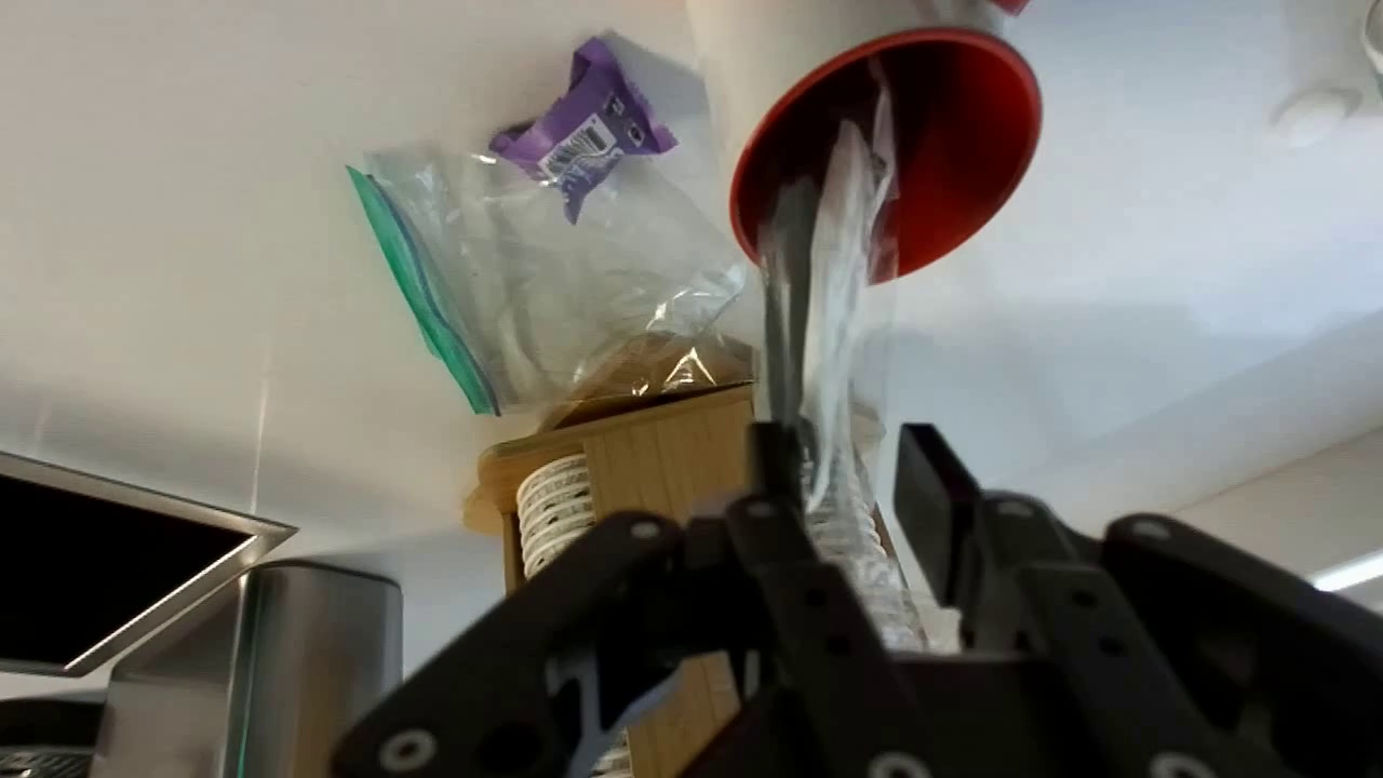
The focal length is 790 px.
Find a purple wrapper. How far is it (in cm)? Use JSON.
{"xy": [595, 130], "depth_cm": 28.8}
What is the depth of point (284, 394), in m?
0.403
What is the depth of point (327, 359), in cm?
38.8
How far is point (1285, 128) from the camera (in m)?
0.399
